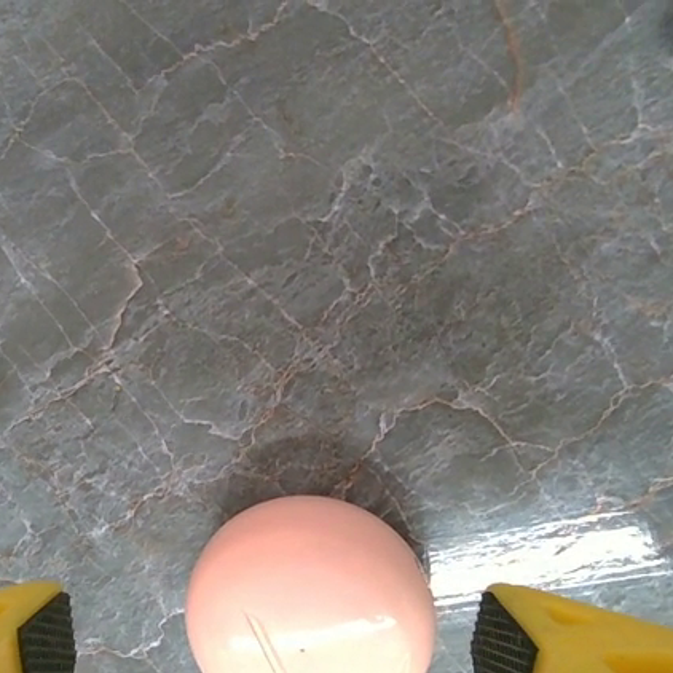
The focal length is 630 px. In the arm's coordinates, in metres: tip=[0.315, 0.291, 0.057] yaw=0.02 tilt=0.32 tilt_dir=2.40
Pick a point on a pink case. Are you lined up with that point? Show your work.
Pink case: at (311, 613)
Spot straight below the gripper: (301, 541)
Gap right in the image ≈ 0.004 m
Gap up in the image ≈ -0.011 m
Image right, in the arm's axes = (cos(yaw), sin(yaw)) = (cos(0.02), sin(0.02)) = (1.000, 0.020)
Image up, in the arm's axes = (-sin(yaw), cos(yaw)) = (-0.020, 1.000)
Move = gap right × image right + gap up × image up = 0.004 × (1.000, 0.020) + (-0.011) × (-0.020, 1.000) = (0.004, -0.011) m
New position = tip + move = (0.315, 0.291) + (0.004, -0.011) = (0.319, 0.280) m
Distance to move = √(0.004² + (-0.011)²) = 0.012 m
Lined up (within 0.02 m)? 0.012 < 0.02, so yes
